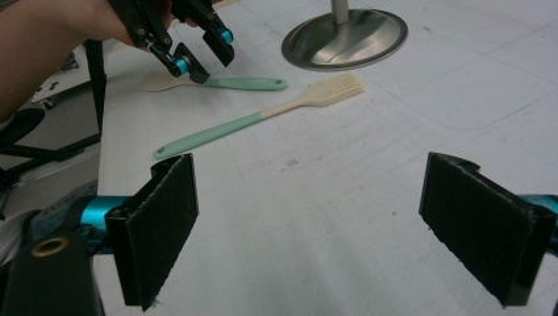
The estimated depth of point column 438, row 195 from the camera is 9.1 centimetres.
The segment joining point column 296, row 100 and point column 438, row 195 has a length of 19.4 centimetres.
The camera depth at point column 294, row 107 is 26.9 centimetres.
The camera is separated from point column 320, row 183 by 20.6 centimetres.
The estimated depth of point column 378, row 53 from the camera is 29.9 centimetres.
With point column 196, row 285 set to zero depth, point column 296, row 100 sits at 9.5 centimetres.
A string stretched from point column 320, row 183 to point column 294, row 107 would measure 9.2 centimetres.
